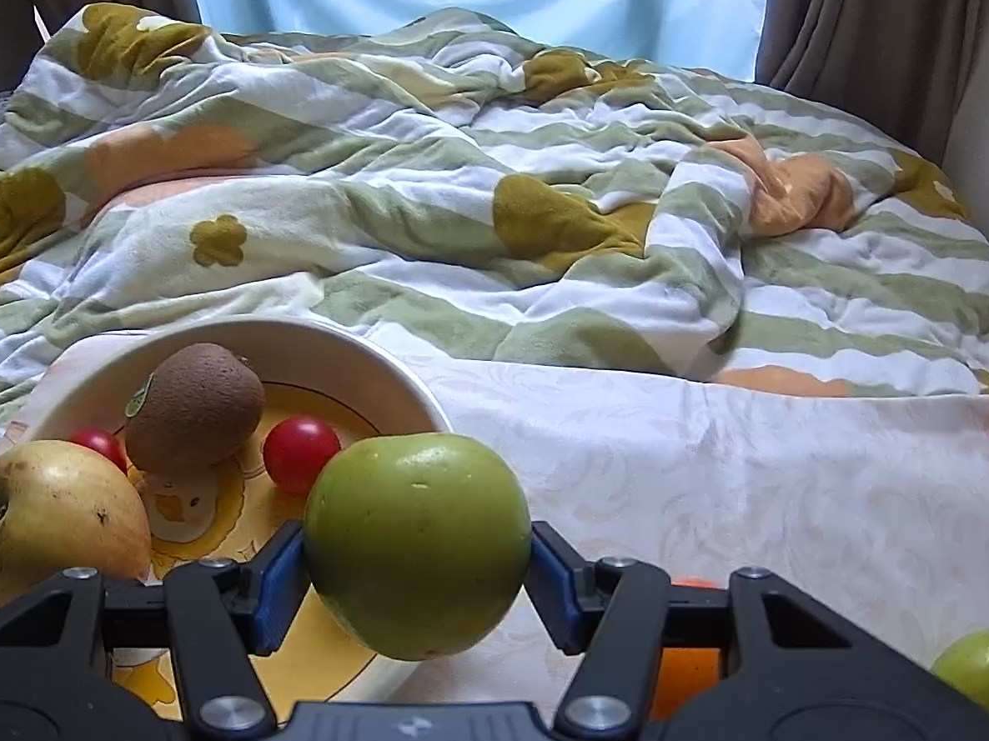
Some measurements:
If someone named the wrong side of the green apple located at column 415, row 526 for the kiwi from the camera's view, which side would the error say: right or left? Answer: right
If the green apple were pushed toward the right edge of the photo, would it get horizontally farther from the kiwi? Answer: yes
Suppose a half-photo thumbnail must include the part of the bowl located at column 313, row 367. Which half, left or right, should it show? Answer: left
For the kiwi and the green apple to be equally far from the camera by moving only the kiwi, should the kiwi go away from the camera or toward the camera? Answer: toward the camera
